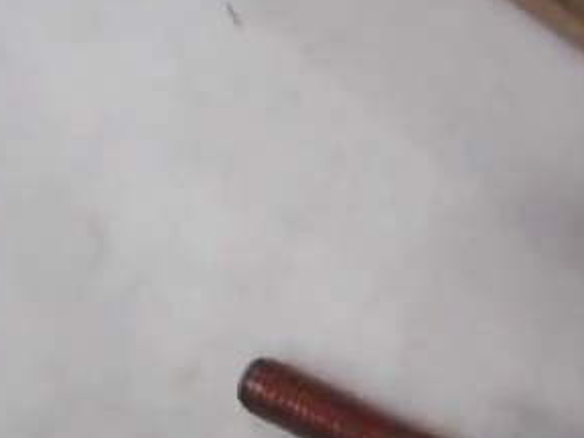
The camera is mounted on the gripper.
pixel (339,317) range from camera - 16.9cm
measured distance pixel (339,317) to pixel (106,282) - 4.4cm
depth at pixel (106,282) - 18.1cm
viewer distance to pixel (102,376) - 17.9cm
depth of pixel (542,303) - 16.0cm
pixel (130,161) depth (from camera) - 18.2cm
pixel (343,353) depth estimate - 16.8cm
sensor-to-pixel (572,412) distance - 15.7cm
